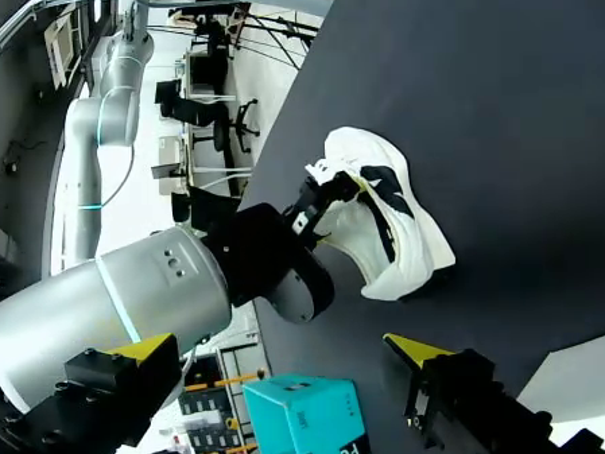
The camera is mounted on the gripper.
[request] which one closer to camera, the surface at (x=224, y=447) or the surface at (x=112, y=156)?
[reply] Looks like the surface at (x=224, y=447).
[request] What distance separates the surface at (x=390, y=283) from the camera (m)?
[reply] Looks like 0.30 metres.
[request] What's the range from the camera to the surface at (x=159, y=151) (m)?
[reply] Estimated at 3.65 metres.
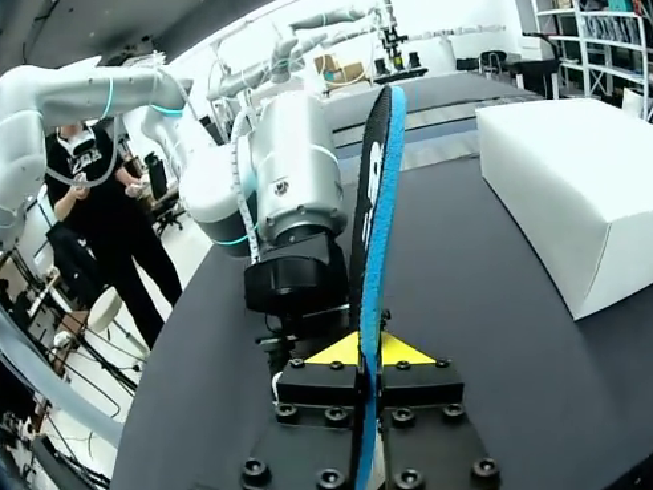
[request] which one closer to camera, the surface at (x=514, y=306) or the surface at (x=459, y=92)?
[reply] Looks like the surface at (x=514, y=306).
[request] What distance separates the surface at (x=593, y=335) from the camera (m)?
[reply] Looks like 0.18 metres.
[request] What's the range from the camera to the surface at (x=547, y=51) (m)?
[reply] Estimated at 1.78 metres.
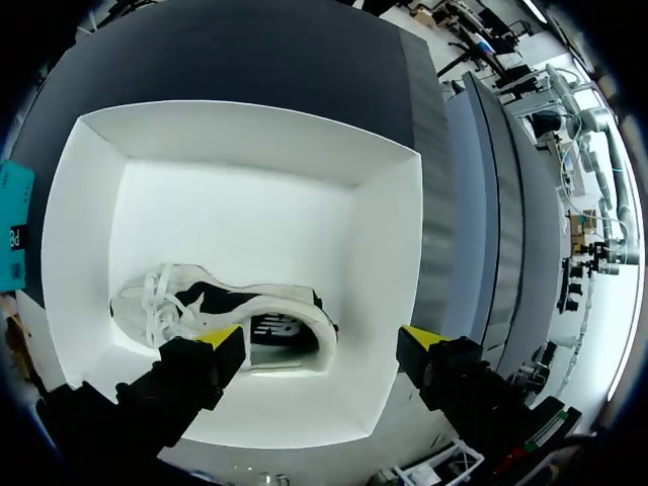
[request] which one closer to camera, the grey shoe near (x=233, y=315) or the surface at (x=308, y=106)?
[reply] Looks like the grey shoe near (x=233, y=315).
[request] What distance separates the surface at (x=475, y=117) from the camera (m)?
[reply] Looks like 0.52 metres.
[request] What's the range from the camera to the surface at (x=299, y=170) (m)?
[reply] Estimated at 0.27 metres.
